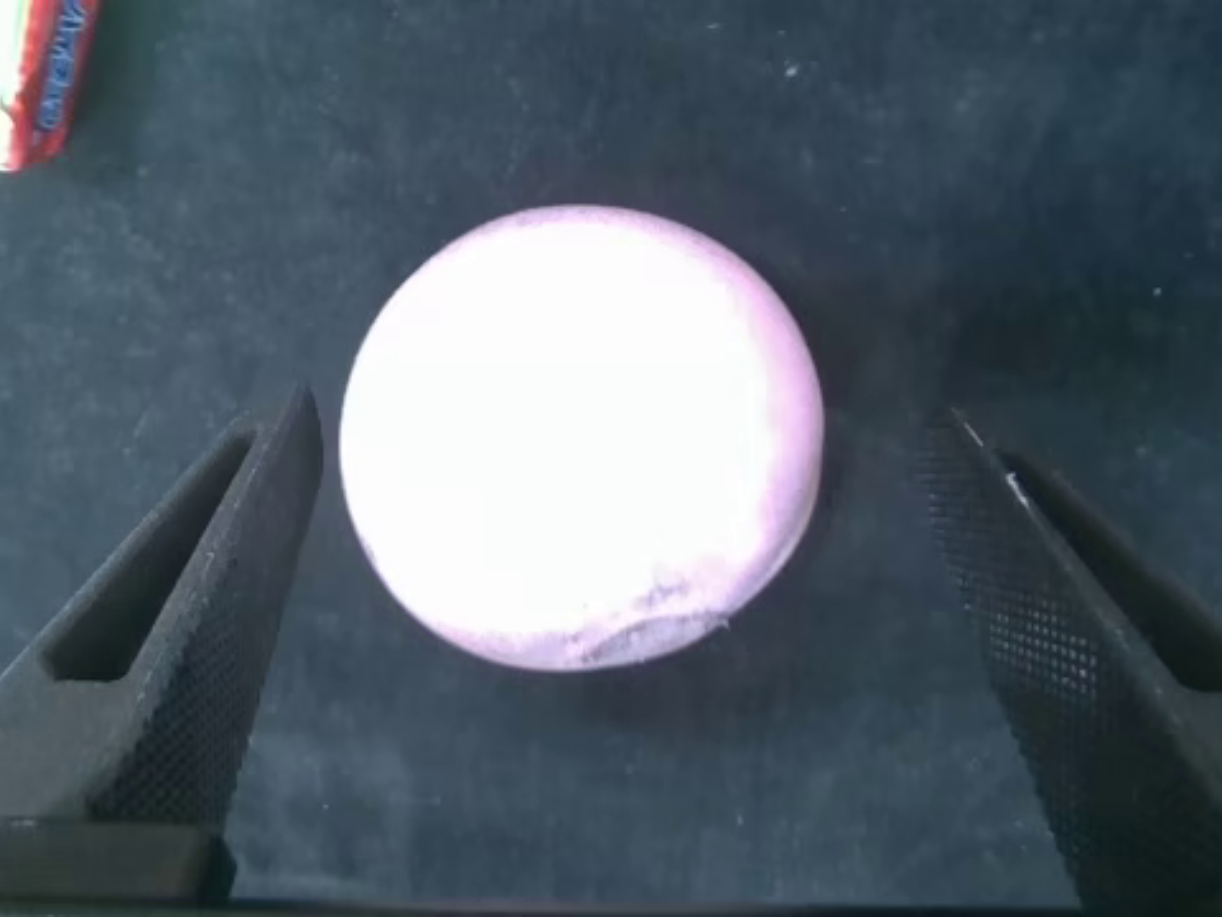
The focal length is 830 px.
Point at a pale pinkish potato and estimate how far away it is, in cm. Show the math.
Position in the image: (581, 408)
Edge pixels: (339, 438), (821, 438)
Size in pixels = 821 - 339 = 482 px
Physical size ≈ 6.0 cm
Distance = focal length × physical size / size in pixels = 830 × 6.0 / 482 = 10.3 cm
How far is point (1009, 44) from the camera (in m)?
0.11
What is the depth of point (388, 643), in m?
0.17
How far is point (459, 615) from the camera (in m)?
0.10
